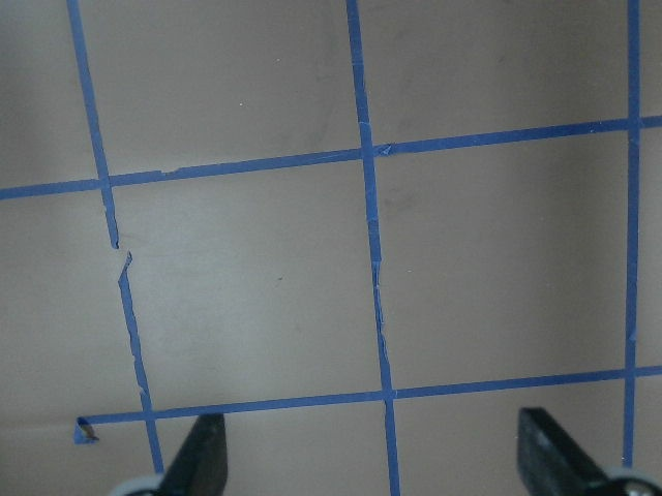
The range from the camera to the point at (391, 327) is 18.6 inches.
The point at (299, 228) sits 17.9 inches from the camera.
Seen from the camera, the point at (477, 266) lies at a depth of 18.1 inches.
